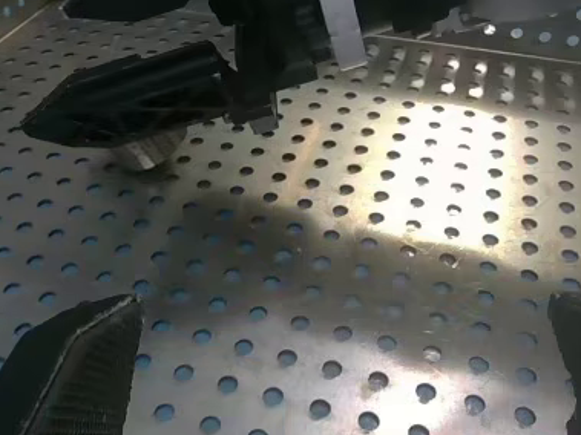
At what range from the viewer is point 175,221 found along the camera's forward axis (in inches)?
9.60

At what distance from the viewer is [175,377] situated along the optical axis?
18.7 centimetres

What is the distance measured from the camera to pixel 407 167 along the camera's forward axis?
27.0 cm

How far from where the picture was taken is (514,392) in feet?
0.59

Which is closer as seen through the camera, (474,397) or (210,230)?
(474,397)

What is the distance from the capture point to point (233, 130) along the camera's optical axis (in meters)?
0.29

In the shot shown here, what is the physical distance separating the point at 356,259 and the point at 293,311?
0.114ft

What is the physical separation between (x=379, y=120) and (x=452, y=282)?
11.1cm

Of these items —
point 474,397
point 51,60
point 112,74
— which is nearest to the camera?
point 474,397

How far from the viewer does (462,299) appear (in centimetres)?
21.1

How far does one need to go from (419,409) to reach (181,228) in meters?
0.12

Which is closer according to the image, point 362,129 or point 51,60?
point 362,129

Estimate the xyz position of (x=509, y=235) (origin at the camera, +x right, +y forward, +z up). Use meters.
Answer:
(0.086, 0.236, -0.007)

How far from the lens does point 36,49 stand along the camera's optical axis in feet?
1.16

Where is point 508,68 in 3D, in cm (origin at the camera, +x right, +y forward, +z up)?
(11.9, 33.7, 8.2)

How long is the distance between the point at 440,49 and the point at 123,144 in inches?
7.84

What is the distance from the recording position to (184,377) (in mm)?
188

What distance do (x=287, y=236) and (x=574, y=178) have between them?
0.13 metres

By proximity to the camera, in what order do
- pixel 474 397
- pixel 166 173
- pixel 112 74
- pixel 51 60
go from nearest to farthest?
pixel 474 397, pixel 112 74, pixel 166 173, pixel 51 60

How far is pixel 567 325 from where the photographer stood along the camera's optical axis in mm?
96

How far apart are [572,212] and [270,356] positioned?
14.0cm

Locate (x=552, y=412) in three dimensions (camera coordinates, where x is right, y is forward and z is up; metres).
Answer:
(0.077, 0.174, -0.058)
